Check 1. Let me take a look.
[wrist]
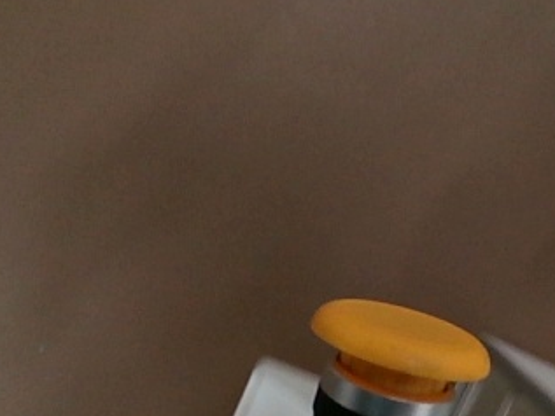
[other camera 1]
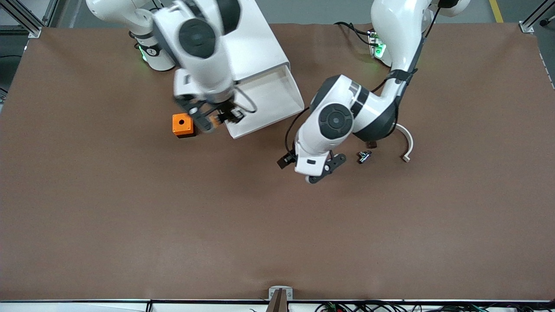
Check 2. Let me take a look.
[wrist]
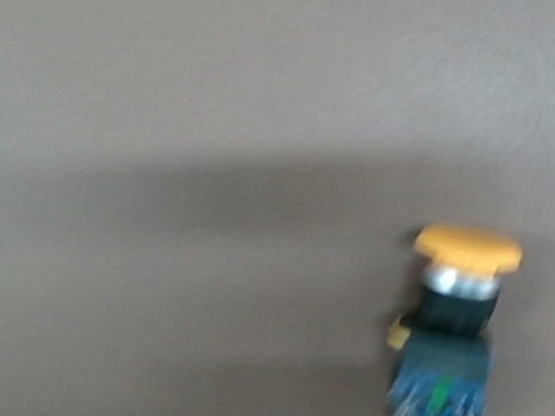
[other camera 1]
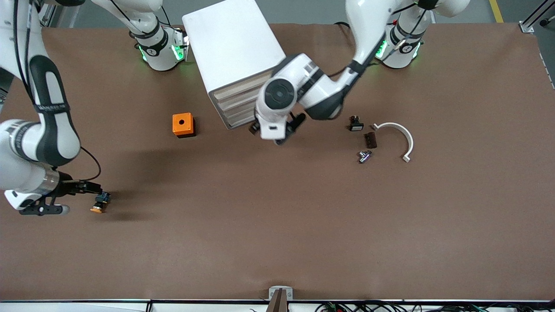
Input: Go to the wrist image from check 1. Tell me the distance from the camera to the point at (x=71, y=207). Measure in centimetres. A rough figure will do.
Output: approximately 47 centimetres
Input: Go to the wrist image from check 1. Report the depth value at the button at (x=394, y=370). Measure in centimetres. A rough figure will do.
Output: approximately 14 centimetres
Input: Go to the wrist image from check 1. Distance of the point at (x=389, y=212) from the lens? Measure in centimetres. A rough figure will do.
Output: approximately 46 centimetres
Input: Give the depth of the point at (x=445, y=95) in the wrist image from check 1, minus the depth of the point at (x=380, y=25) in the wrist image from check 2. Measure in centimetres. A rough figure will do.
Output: 19 centimetres
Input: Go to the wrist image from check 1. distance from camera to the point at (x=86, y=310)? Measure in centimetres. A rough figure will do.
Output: approximately 47 centimetres
